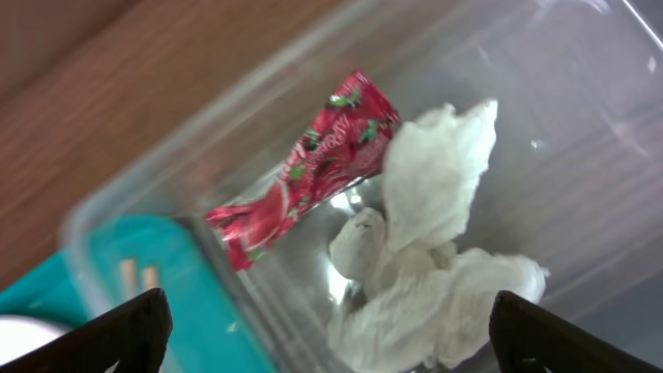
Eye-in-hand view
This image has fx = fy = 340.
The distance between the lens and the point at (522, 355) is 8.1 cm.
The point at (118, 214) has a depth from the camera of 23.7 cm.
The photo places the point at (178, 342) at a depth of 23.8 cm.
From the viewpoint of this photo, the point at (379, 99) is 16.3 cm away.
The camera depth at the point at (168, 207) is 23.6 cm.
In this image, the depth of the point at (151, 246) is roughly 24.1 cm.
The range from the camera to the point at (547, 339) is 7.1 cm.
